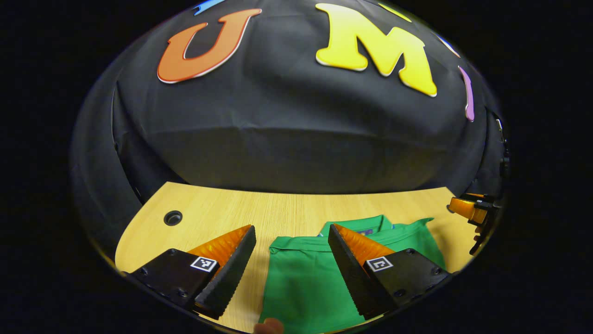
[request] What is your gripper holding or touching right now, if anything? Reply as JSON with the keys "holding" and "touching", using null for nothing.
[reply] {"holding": null, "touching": null}
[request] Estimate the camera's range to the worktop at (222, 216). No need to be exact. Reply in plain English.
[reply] 28cm.
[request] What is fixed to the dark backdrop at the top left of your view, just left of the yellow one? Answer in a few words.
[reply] An orange letter U
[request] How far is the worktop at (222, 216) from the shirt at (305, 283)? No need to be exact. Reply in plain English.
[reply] Looks like 22cm.
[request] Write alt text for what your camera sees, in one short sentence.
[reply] An open gripper hovers over a green garment on a wooden table, with colourful letters on a black backdrop behind.
